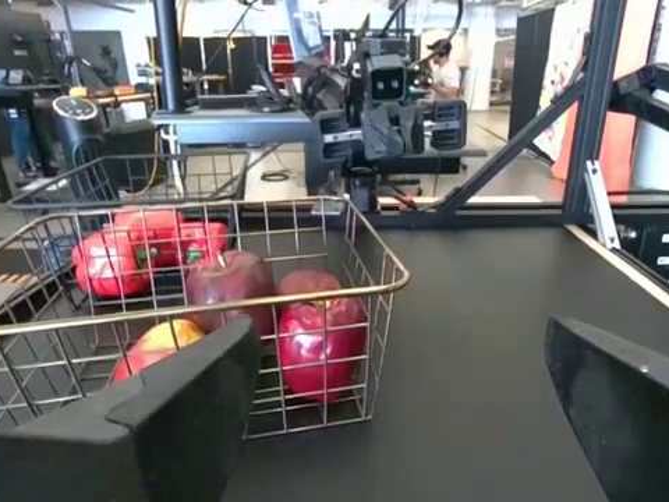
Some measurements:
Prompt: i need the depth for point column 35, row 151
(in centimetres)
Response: 385.2

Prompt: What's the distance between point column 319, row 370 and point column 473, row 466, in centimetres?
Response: 12.0

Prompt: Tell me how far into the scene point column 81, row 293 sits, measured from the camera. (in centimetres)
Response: 54.4

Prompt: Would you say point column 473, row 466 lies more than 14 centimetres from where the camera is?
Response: Yep

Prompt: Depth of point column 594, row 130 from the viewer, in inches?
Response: 26.2

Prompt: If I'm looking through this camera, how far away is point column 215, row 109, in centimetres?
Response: 123.9

